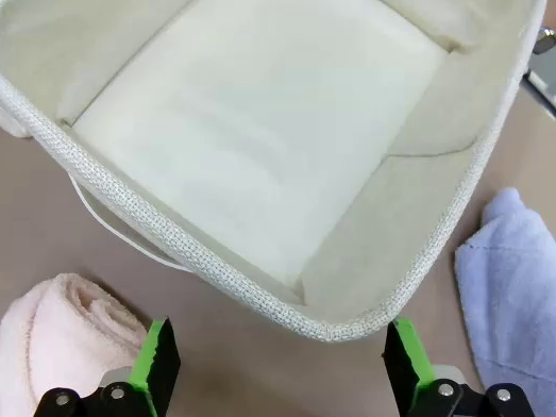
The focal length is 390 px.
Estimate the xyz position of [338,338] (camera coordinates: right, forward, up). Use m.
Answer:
(0.019, 0.118, -0.042)

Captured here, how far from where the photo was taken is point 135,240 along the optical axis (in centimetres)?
24.2

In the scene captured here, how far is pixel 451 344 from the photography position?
261 mm

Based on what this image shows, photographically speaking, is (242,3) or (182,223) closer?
(182,223)

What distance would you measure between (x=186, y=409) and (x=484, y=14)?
0.35m

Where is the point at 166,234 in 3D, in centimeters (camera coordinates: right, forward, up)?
(-3.6, 12.0, -0.8)

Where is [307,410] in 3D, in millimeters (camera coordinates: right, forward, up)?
(20, 238, -137)

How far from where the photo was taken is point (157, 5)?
243 millimetres

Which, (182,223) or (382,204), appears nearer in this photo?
(382,204)

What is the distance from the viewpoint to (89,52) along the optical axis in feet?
0.70

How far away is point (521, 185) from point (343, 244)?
0.20 m

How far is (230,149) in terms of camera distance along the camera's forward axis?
0.858ft

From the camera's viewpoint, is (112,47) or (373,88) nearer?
(112,47)

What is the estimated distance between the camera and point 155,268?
242 mm

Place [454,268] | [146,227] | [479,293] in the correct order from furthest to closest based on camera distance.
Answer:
[454,268] > [479,293] > [146,227]

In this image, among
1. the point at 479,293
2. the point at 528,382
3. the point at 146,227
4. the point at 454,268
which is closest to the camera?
the point at 146,227

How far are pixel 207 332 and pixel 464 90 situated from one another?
22.5 cm

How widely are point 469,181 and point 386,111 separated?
0.518 ft

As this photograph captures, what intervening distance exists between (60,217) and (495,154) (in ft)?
1.15

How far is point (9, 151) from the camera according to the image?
9.45 inches

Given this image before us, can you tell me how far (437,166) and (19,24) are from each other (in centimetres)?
21.8

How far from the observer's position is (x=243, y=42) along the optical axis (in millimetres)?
279

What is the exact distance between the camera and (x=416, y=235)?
0.14m
